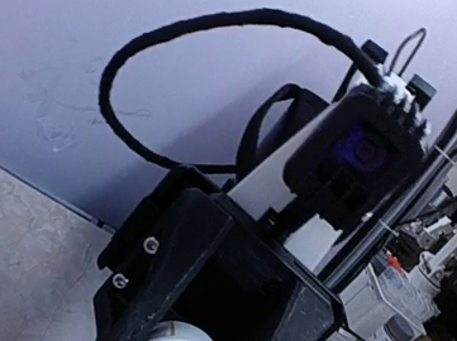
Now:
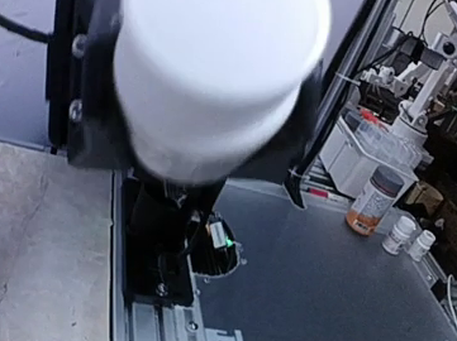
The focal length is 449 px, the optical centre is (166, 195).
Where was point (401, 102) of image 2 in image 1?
[423, 253]
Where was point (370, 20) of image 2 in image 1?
[424, 178]
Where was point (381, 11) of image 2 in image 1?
[436, 172]
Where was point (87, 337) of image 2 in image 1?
out of view
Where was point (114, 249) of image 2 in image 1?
hidden
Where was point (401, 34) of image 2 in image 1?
[448, 197]
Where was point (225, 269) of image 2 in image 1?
out of view
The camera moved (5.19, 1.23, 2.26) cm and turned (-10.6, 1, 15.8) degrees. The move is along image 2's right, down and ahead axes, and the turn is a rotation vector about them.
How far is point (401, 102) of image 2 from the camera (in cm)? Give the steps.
Same point in image 1: (423, 253)
Lens distortion: too large to triangulate
Depth ~ 116.4 cm
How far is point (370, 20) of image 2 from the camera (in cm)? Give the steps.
Same point in image 1: (424, 178)
Lens distortion: too large to triangulate
Depth ~ 56.8 cm
